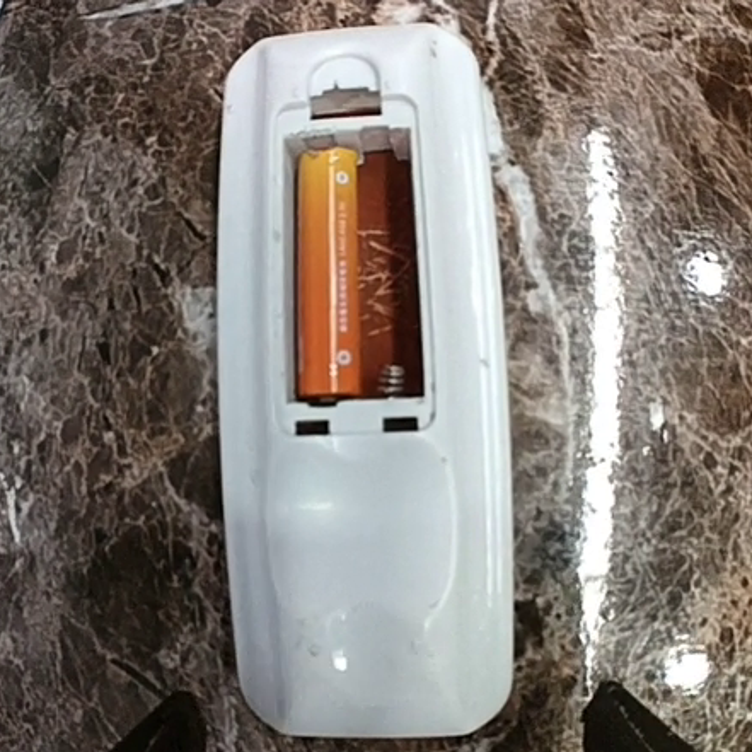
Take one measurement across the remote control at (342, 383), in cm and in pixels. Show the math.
Physical size ≈ 4.7 cm
Endpoints: (219, 389), (505, 377)
Size in the image = √((505 - 219)² + (389 - 377)²) = 286 px
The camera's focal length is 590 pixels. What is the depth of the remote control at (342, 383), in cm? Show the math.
Distance from the camera = focal length × physical size / size in the image = 590 × 4.7 / 286 = 9.7 cm
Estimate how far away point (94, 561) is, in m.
0.11
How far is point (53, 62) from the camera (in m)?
0.12
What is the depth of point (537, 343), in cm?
10.8
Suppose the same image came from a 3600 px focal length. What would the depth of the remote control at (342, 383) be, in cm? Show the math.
Distance from the camera = focal length × physical size / size in the image = 3600 × 4.7 / 286 = 59.2 cm
